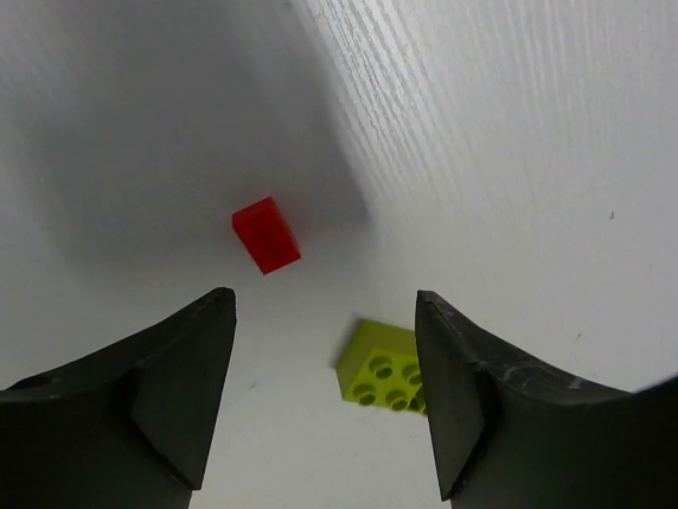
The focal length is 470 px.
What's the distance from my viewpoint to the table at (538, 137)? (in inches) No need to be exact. 7 in
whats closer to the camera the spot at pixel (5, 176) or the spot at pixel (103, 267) the spot at pixel (5, 176)
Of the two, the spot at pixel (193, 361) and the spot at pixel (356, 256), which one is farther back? the spot at pixel (356, 256)
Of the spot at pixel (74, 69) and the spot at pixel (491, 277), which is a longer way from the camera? the spot at pixel (491, 277)
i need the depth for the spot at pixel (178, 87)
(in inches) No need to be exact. 6 in
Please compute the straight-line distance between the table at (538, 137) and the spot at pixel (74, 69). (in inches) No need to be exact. 6 in
